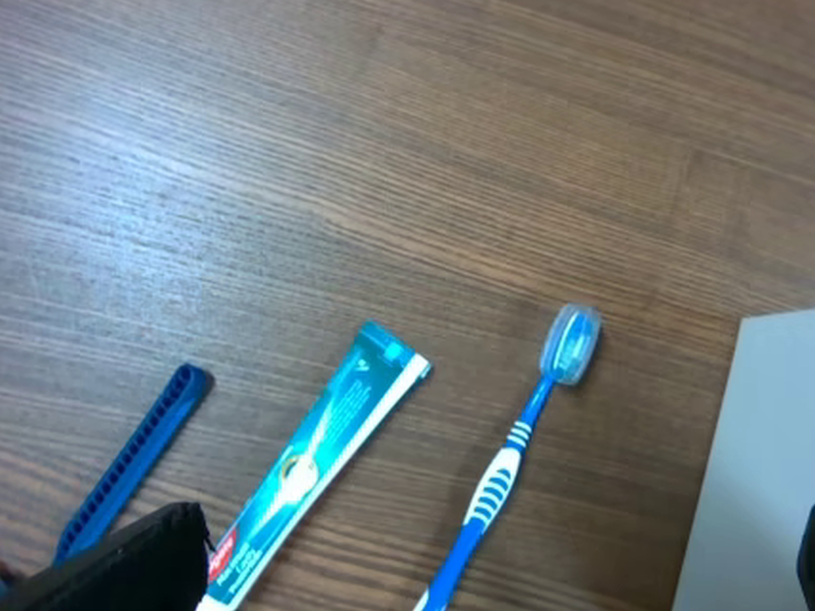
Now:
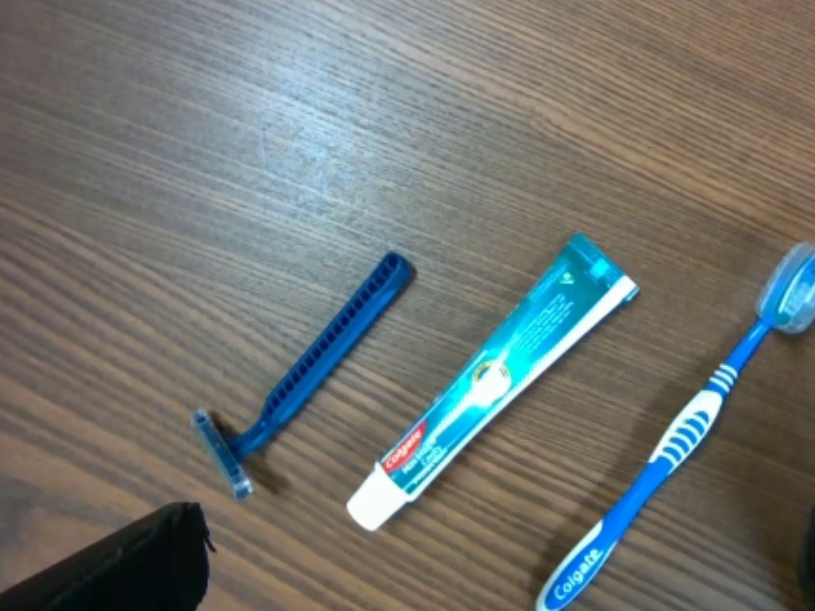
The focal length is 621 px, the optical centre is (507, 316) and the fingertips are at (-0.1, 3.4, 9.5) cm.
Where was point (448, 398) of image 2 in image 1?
[258, 500]
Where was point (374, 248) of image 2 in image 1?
[167, 361]
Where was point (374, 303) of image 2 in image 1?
[171, 417]
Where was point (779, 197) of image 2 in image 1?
[544, 265]
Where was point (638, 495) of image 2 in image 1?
[458, 558]
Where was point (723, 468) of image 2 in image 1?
[533, 517]
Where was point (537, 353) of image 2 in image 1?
[342, 440]
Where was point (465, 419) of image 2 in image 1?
[277, 517]
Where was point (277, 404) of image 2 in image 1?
[72, 539]
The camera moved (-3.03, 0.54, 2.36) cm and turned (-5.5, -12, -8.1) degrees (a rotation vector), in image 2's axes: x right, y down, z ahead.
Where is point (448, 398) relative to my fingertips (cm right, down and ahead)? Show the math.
Same point in image 1: (258, 500)
Lens distortion: small
Corrected for the turn = (258, 500) rotated by (5.5, 12, 8.1) degrees = (385, 403)
Shift in x = 385 - 448 = -63 px
Pixels from centre = 385 - 507 = -122 px
Depth = (focal length × move right - pixels from centre × move ahead) / shift = (621 × (-3.03) - (-122) × 2.36) / (-63) = (-1881.63 - (-287.92)) / (-63) = -1593.71 / (-63) = 25.3 cm
Right of the camera = (x - centre x) × depth / focal length = (448 - 507) × 25.3 / 621 = -2.4 cm
Down from the camera = (y - centre y) × depth / focal length = (398 - 316) × 25.3 / 621 = 3.3 cm
From the fingertips = (right, down, depth) - fingertips = (-2.4, 3.3, 25.3) - (-0.1, 3.4, 9.5) = (-2.3, -0.1, 15.8) cm
If I closed now, would that point be between the fingertips? no
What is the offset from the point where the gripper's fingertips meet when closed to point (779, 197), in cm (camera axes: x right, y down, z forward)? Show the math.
Same point in image 1: (544, 265)
Lens distortion: small
Corrected for the turn = (544, 265) rotated by (5.5, 12, 8.1) degrees = (691, 217)
Shift in x = 691 - 779 = -88 px
Pixels from centre = 691 - 507 = 184 px
Depth = (focal length × move right - pixels from centre × move ahead) / shift = (621 × (-3.03) - 184 × 2.36) / (-88) = (-1881.63 - 434.24) / (-88) = -2315.87 / (-88) = 26.3 cm
Right of the camera = (x - centre x) × depth / focal length = (779 - 507) × 26.3 / 621 = 11.5 cm
Down from the camera = (y - centre y) × depth / focal length = (197 - 316) × 26.3 / 621 = -5.0 cm
From the fingertips = (right, down, depth) - fingertips = (11.5, -5.0, 26.3) - (-0.1, 3.4, 9.5) = (11.6, -8.4, 16.8) cm
If I closed now, would that point be between the fingertips? no
